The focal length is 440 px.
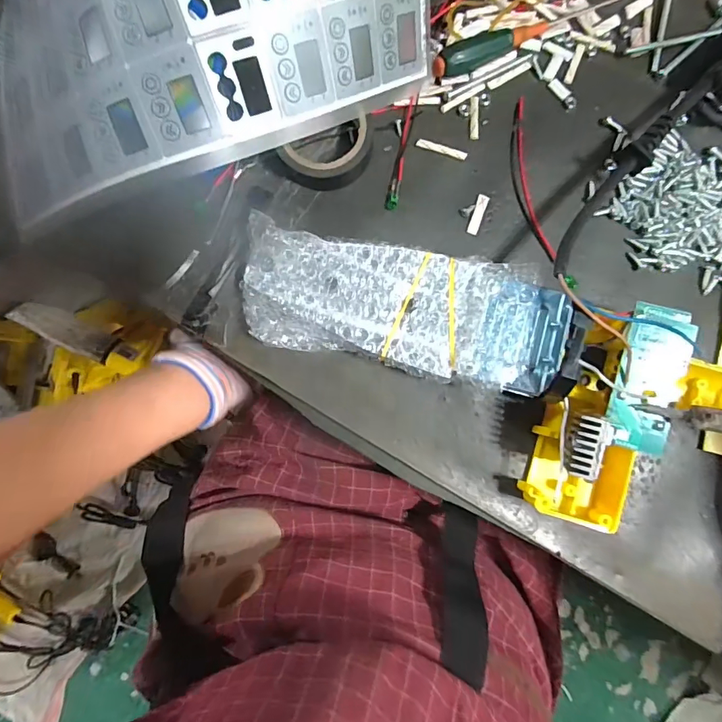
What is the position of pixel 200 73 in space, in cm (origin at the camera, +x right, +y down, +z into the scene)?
(-7.5, -13.5, 20.3)

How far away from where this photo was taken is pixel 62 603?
96.3 centimetres

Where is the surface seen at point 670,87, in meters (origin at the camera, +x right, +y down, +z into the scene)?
(0.197, -0.174, 0.278)

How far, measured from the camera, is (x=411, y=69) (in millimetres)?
255

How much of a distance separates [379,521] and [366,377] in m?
0.15

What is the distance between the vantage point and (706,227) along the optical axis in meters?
0.27

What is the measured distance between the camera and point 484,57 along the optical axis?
10.56 inches

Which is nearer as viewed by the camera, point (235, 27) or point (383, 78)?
point (235, 27)

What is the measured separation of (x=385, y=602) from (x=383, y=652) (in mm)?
66

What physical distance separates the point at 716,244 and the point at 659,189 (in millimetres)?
49

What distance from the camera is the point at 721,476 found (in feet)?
0.88

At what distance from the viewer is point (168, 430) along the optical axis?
294mm

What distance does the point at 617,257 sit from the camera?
0.27 metres

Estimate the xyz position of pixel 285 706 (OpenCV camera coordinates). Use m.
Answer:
(-0.033, 0.149, 0.189)

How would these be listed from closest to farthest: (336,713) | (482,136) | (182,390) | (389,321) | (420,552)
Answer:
1. (336,713)
2. (389,321)
3. (482,136)
4. (182,390)
5. (420,552)

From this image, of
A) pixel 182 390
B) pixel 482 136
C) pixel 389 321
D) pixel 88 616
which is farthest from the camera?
pixel 88 616

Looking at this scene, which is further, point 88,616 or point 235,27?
point 88,616

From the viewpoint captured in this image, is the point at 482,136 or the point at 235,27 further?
the point at 482,136

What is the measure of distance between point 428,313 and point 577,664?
1.18m

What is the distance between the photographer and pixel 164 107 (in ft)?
0.67

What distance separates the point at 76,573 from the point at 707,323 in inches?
48.13

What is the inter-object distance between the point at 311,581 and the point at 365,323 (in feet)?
0.60

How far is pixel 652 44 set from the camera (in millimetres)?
278
